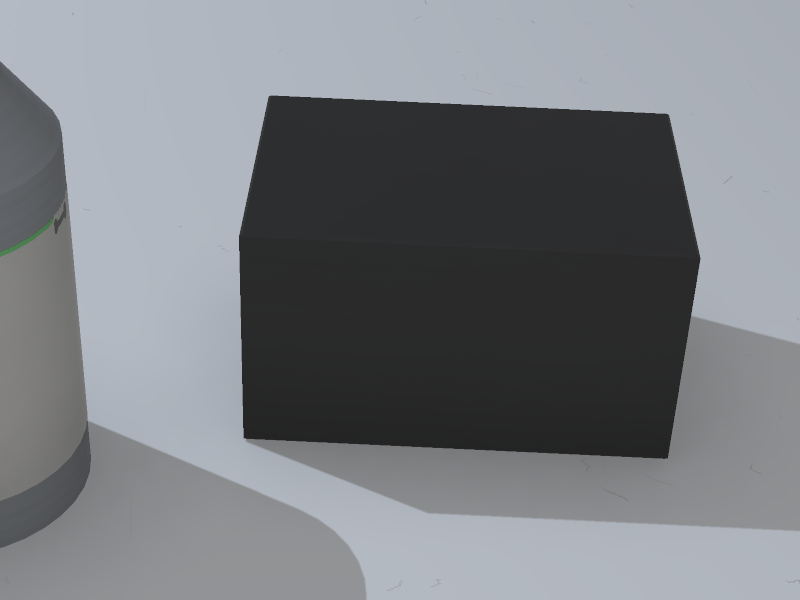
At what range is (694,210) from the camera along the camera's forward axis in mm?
562

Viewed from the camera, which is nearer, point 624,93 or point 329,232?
point 329,232

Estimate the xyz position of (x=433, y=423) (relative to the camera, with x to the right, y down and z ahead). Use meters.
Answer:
(0.009, 0.033, 0.446)

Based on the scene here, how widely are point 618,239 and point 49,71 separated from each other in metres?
0.292

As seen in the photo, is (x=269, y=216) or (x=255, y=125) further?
(x=255, y=125)

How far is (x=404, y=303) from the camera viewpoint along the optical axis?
1.393ft

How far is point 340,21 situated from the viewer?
2.219 feet

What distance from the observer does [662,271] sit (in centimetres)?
41.7

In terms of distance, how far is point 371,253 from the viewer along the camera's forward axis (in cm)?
41.6

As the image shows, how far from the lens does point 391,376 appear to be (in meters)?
0.438

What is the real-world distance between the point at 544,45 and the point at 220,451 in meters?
0.281

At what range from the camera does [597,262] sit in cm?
41.6

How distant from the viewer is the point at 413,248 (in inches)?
16.34

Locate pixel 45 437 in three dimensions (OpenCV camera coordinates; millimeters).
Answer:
(-87, 34, 407)

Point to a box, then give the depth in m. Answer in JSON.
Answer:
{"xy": [465, 277], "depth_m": 0.420}

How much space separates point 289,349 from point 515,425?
0.065 m

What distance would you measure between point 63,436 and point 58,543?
0.027 metres

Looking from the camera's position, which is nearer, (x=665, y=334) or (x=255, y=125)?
(x=665, y=334)
